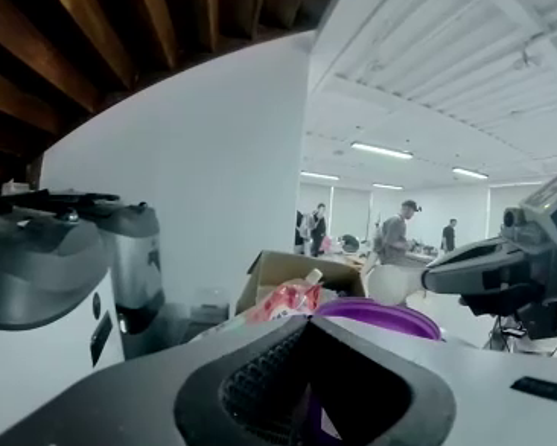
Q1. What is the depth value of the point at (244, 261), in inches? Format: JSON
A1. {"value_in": 59.8}

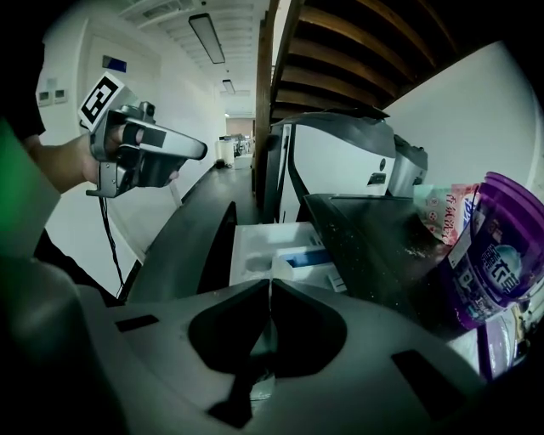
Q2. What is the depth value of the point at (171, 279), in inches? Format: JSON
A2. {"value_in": 32.2}

